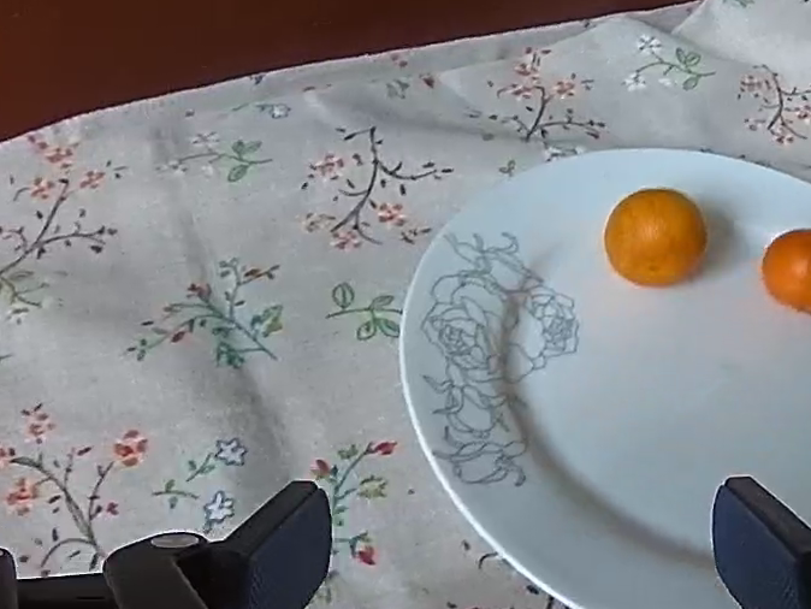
| width across the orange at pixel x=652, y=240 | 4 cm |
| the floral cloth vs the orange at pixel x=652, y=240 closest | the floral cloth |
